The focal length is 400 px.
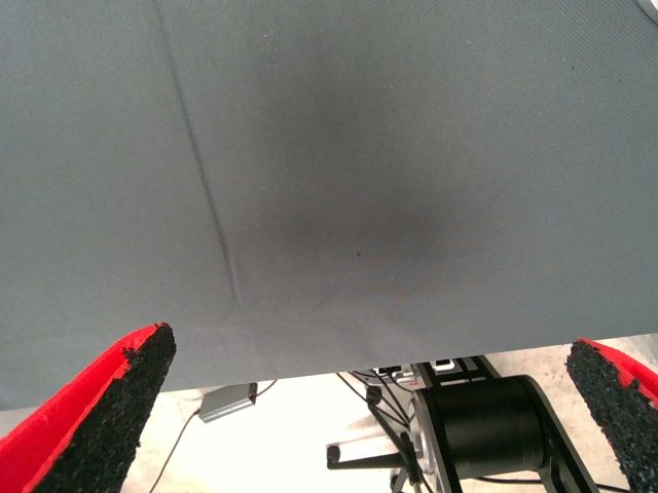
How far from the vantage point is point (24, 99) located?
16.5 cm

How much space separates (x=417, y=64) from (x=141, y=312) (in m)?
0.190

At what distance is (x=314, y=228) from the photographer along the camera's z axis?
0.670ft

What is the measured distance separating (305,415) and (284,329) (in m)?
1.458

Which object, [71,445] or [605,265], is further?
[605,265]

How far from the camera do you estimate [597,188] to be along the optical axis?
205mm

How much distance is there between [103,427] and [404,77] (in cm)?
16.4

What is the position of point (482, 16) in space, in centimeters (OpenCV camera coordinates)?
(6.1, -9.6, 16.3)

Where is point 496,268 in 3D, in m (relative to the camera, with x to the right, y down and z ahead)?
(0.090, 0.010, 0.225)

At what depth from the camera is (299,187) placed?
0.193 m

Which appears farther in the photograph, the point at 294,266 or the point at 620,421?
the point at 294,266

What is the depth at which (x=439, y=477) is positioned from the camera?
0.472 m

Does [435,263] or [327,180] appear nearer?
[327,180]

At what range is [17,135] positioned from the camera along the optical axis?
17.1 cm

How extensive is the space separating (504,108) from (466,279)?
9.4cm

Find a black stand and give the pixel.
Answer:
(494, 431)

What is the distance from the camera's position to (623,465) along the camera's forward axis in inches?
3.10

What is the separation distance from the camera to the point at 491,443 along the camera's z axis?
19.89 inches
